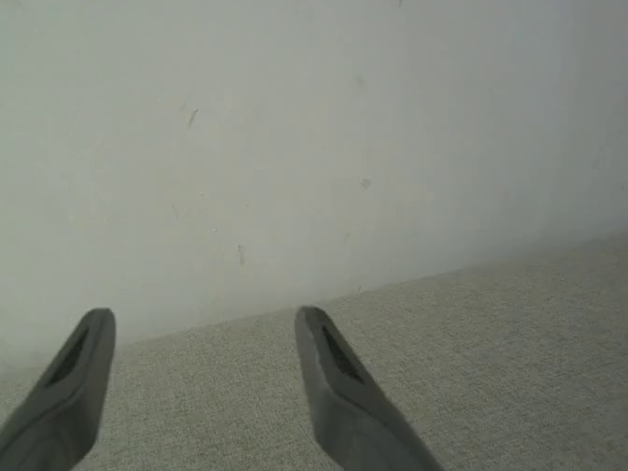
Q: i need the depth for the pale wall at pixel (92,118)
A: 32.8 centimetres
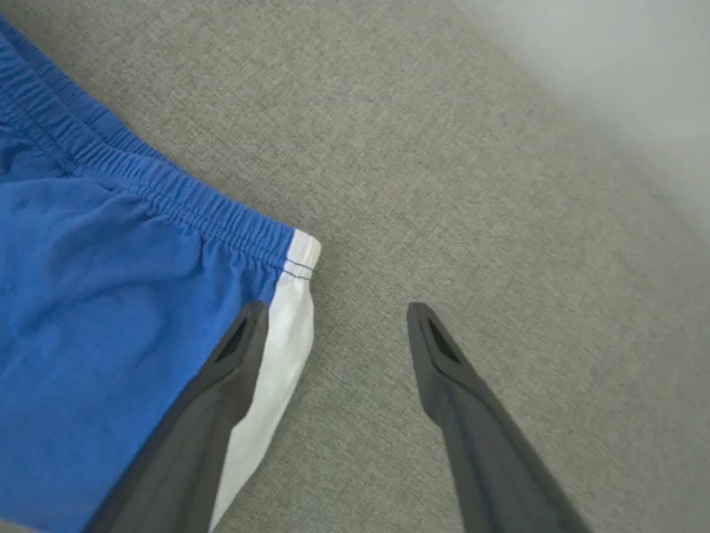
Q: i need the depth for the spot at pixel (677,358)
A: 23.8 centimetres
